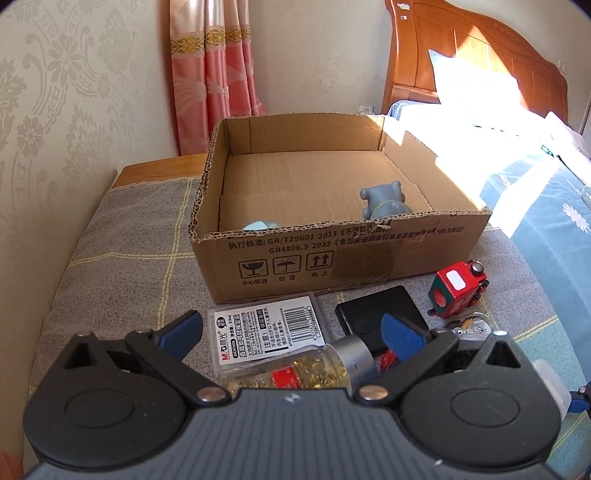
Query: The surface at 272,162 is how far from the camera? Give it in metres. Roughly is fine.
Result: Approximately 0.37 metres.
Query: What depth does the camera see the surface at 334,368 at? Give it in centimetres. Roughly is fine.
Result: Approximately 15 centimetres.
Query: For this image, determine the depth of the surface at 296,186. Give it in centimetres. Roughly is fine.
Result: Approximately 32 centimetres.
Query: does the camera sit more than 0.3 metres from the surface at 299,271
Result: No.
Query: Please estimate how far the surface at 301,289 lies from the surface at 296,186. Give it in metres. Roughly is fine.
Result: Approximately 0.15 metres.
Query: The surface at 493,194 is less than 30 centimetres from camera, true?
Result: No.
